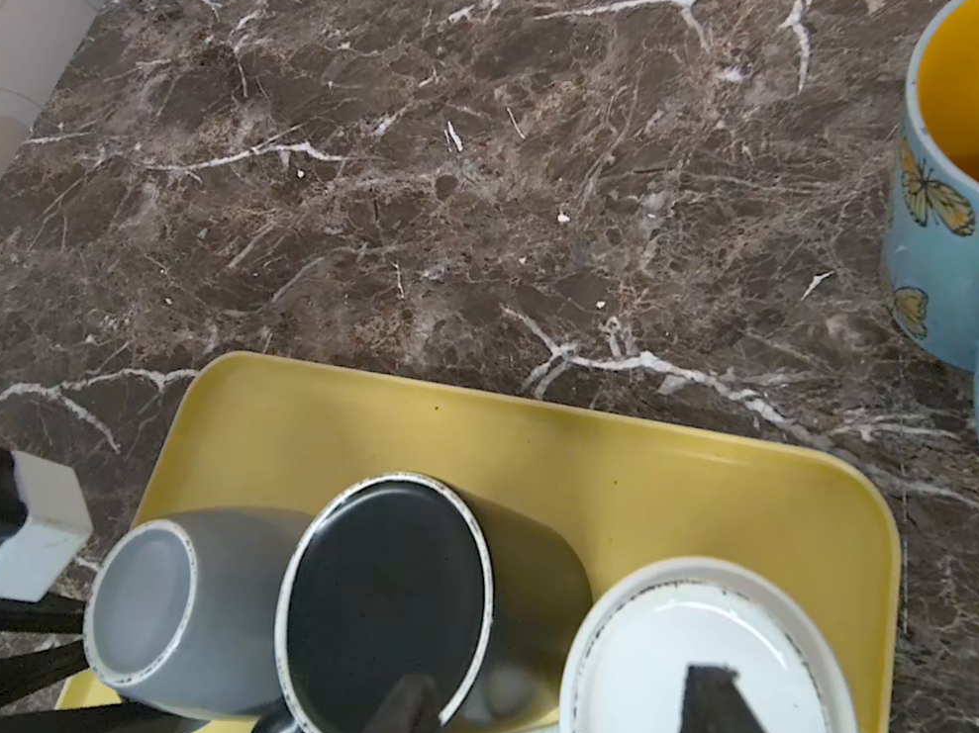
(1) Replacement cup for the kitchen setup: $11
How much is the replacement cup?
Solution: The replacement cup is $11.
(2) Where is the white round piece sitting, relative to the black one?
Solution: to the right of it
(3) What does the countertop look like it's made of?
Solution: brown marble or a marble-look surface
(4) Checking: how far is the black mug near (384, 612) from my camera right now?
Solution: 209 mm
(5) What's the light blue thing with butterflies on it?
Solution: It's a cup or mug with a yellow-orange inside.
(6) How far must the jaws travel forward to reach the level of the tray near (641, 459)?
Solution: 176 mm
